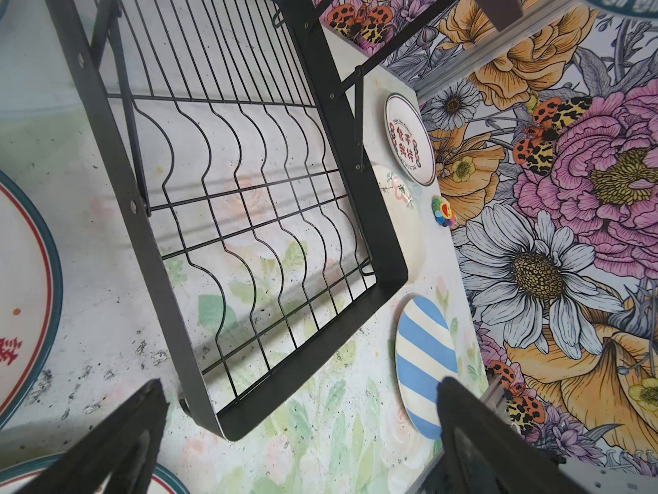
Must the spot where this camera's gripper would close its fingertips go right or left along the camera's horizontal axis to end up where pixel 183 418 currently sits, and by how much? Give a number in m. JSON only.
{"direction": "left", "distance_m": 0.107}

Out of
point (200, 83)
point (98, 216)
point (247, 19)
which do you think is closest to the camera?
point (98, 216)

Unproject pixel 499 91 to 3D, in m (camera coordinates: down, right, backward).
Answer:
(-0.355, 0.410, -0.704)

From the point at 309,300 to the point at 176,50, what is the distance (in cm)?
27.0

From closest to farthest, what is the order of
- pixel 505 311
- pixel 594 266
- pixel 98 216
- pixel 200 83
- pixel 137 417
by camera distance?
pixel 137 417 → pixel 98 216 → pixel 200 83 → pixel 594 266 → pixel 505 311

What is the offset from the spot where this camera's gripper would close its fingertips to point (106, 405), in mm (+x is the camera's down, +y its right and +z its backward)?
(55, -145, -87)

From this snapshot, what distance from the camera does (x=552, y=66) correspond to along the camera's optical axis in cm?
63.7

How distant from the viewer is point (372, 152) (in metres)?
0.520

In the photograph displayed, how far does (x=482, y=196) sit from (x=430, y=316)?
370mm

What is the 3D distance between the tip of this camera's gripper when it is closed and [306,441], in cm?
24.5

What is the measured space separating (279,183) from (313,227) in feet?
0.222

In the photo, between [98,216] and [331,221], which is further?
[331,221]

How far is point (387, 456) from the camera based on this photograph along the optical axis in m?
0.380

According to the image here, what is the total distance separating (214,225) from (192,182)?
42 millimetres

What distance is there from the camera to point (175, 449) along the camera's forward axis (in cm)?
20.7

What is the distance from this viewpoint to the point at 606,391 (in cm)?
61.1

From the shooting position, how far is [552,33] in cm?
63.4

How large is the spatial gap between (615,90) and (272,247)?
2.388 ft

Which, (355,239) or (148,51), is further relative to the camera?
(355,239)

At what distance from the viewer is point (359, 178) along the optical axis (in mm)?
380

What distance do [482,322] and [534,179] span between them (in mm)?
340

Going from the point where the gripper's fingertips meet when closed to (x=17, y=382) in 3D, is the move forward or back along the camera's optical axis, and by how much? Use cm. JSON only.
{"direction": "forward", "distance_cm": 4.6}

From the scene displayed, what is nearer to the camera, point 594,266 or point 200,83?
point 200,83

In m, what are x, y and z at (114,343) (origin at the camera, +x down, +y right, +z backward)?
(0.066, -0.157, -0.190)

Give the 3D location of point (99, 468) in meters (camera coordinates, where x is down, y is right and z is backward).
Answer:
(0.048, -0.053, -0.060)

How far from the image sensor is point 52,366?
16.6 centimetres

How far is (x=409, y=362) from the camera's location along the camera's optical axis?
462 mm
